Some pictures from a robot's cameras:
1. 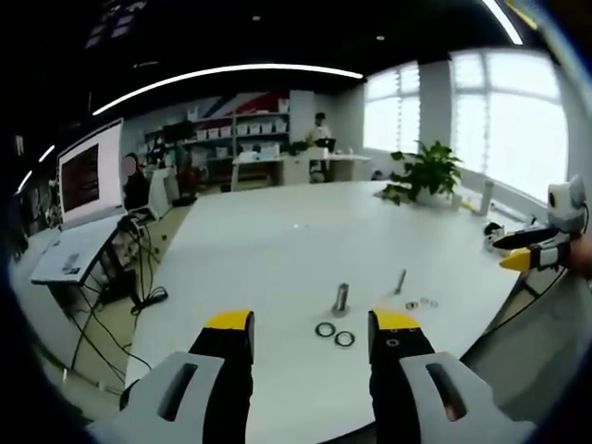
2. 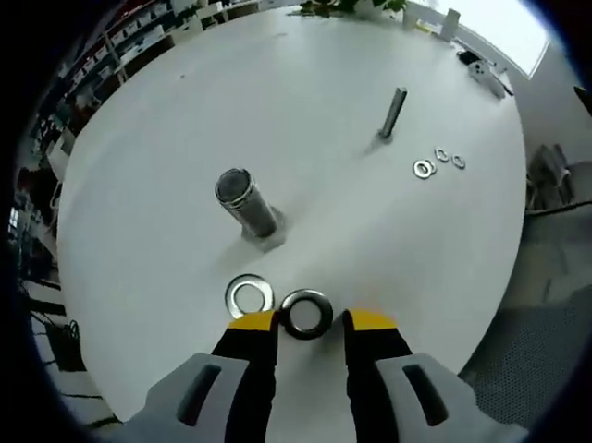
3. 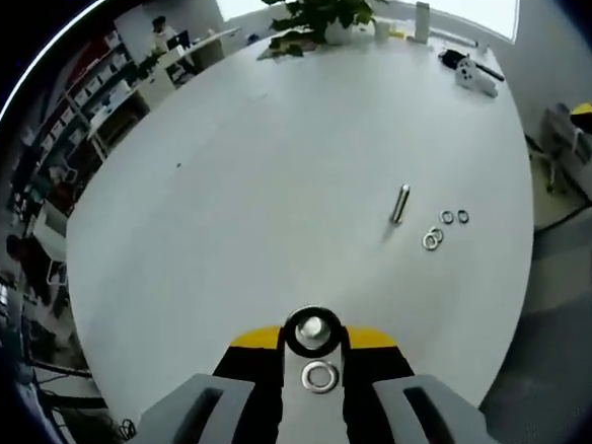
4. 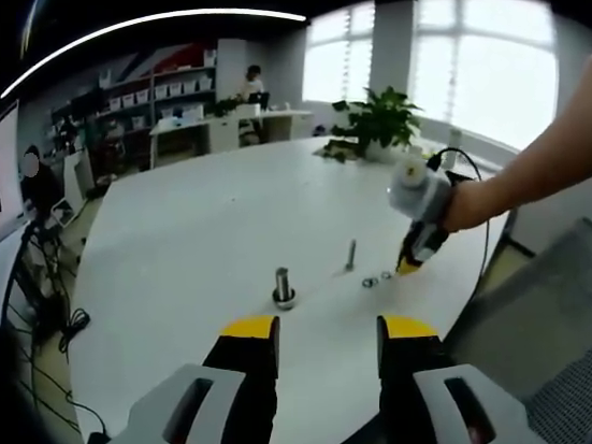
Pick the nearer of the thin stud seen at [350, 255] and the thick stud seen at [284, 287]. The thick stud
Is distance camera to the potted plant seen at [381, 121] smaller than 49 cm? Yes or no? No
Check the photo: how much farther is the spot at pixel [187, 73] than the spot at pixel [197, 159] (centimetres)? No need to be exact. 289 cm
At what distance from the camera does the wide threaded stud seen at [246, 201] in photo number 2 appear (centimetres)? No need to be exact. 8 cm
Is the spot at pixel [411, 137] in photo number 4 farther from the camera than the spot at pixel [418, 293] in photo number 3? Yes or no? Yes
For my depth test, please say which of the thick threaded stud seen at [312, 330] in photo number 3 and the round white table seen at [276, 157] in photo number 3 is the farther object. The round white table
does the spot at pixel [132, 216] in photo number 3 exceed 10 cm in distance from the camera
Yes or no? Yes
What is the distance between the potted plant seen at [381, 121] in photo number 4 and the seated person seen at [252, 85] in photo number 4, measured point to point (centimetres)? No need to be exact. 357 cm
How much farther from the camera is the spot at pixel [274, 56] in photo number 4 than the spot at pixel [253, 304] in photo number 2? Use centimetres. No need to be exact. 429 cm
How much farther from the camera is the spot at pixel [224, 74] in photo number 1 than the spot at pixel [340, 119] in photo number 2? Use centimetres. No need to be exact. 351 cm
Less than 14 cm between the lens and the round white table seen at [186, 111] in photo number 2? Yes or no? No
